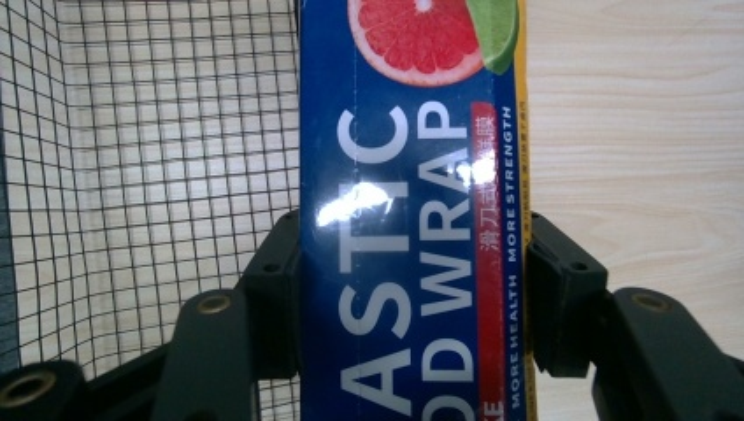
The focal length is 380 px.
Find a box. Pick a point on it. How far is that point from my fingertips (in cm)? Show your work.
Where the fingertips would meet: pixel (406, 232), depth: about 11.2 cm
Box: pixel (414, 179), depth: about 7.9 cm
Forward = object depth - fingertip depth = 7.9 - 11.2 = -3.3 cm
Right of the fingertips: about -0.1 cm
Down from the fingertips: about -1.3 cm
Straight-line distance = sqrt(forward^2 + right^2 + down^2) = sqrt((-3.3)^2 + (-0.1)^2 + (-1.3)^2) = 3.5 cm
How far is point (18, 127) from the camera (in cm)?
23.1
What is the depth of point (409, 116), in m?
0.080
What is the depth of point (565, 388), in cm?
28.2
